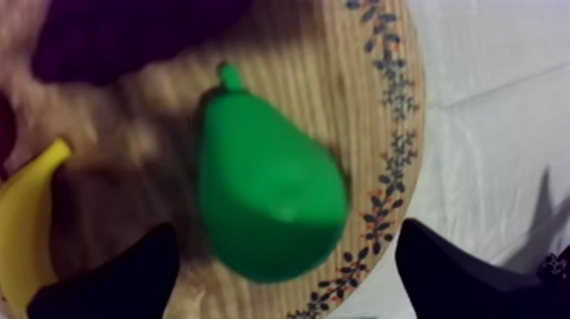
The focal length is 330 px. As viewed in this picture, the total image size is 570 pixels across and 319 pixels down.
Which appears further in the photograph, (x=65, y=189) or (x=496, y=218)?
(x=496, y=218)

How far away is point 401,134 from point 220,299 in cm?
15.4

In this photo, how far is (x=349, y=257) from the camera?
20.2 centimetres

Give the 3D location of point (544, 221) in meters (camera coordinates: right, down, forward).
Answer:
(0.307, 0.069, 0.293)

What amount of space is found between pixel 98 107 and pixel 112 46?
1.29 inches

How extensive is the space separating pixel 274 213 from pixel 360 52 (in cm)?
10.4

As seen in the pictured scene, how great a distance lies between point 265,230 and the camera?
125 millimetres

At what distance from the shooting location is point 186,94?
161 millimetres

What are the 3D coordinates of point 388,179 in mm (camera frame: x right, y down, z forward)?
(63, 10, 193)

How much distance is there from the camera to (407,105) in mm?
183

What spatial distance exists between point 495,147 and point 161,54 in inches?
10.13

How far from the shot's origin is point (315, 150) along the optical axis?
138 millimetres

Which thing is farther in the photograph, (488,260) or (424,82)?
(488,260)

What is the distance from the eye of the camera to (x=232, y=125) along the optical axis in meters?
0.136

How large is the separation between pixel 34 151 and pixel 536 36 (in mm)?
395

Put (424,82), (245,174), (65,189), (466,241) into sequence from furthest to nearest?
1. (466,241)
2. (424,82)
3. (65,189)
4. (245,174)

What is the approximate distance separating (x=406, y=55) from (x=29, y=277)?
0.798 ft

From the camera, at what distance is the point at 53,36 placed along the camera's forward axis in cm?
12.9

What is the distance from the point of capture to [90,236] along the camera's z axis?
0.536ft

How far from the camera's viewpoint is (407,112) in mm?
184

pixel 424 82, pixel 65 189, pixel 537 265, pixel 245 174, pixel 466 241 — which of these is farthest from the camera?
pixel 537 265

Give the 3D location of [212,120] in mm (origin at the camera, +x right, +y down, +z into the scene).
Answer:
(-32, -18, 141)

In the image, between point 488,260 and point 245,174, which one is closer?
point 245,174
